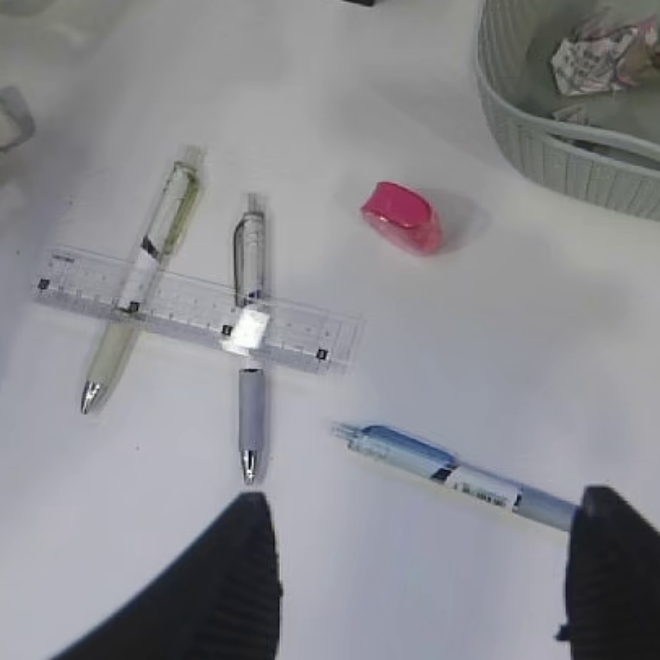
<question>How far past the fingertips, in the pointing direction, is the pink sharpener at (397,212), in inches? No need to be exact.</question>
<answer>11 inches.</answer>
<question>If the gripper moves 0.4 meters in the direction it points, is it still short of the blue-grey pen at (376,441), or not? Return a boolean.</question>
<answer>False</answer>
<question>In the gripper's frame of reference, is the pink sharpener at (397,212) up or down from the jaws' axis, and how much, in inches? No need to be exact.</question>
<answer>Down 1 inch.</answer>
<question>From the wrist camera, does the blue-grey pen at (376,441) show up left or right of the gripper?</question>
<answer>Left.</answer>
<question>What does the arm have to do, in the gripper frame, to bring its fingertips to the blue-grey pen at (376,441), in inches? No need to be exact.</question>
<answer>Shift 1 inch to the left, 5 inches down and 9 inches forward.</answer>
